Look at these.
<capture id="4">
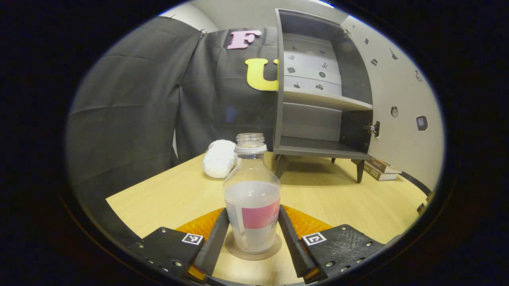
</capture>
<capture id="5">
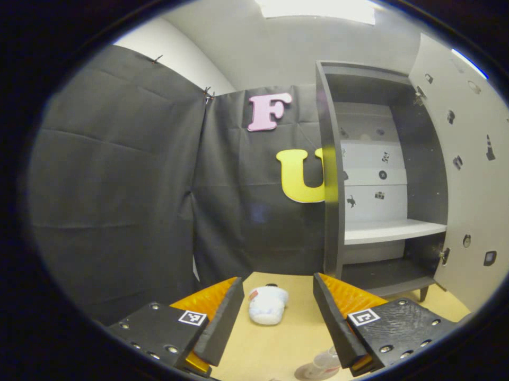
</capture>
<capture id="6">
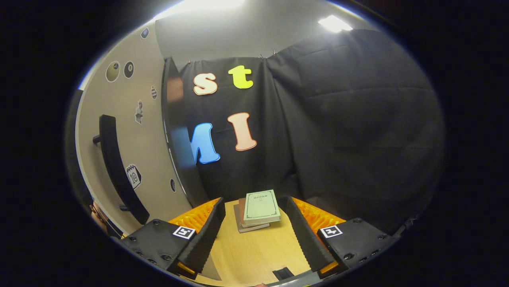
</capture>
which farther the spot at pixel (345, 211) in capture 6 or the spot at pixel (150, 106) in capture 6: spot at pixel (345, 211) in capture 6
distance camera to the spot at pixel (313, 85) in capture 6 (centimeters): 62.7
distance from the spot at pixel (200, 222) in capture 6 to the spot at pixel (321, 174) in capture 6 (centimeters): 75.5
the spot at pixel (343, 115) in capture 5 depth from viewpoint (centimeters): 65.2
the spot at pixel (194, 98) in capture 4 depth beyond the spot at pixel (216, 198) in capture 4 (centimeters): 52.3
